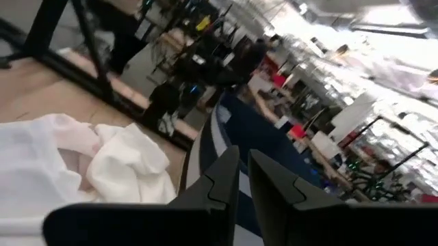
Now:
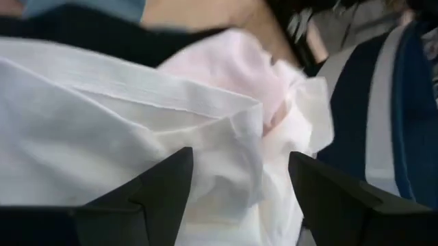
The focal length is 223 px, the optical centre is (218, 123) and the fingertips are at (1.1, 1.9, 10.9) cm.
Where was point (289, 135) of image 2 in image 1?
[108, 154]
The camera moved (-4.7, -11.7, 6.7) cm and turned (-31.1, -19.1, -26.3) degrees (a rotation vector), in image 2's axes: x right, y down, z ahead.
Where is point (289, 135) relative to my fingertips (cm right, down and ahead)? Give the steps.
In image 1: (108, 154)
Lens distortion: small
Without the rotation = (108, 154) rotated by (31.1, 19.1, 26.3) degrees = (208, -4)
Shift in y = -4 - 135 = -139 px
Pixels from centre = -4 - 123 = -127 px
Depth = (focal length × move down - pixels from centre × move ahead) / shift = (223 × (-11.7) - (-127) × 6.7) / (-139) = (-2609.1 - (-850.9)) / (-139) = -1758.2 / (-139) = 12.6 cm
Right of the camera = (x - centre x) × depth / focal length = (289 - 218) × 12.6 / 223 = 4.0 cm
Down from the camera = (y - centre y) × depth / focal length = (135 - 123) × 12.6 / 223 = 0.7 cm
Offset = (right, down, depth) - fingertips = (4.0, 0.7, 12.6) - (1.1, 1.9, 10.9) = (2.9, -1.2, 1.7) cm
Would the fingertips close on that exact spot? no
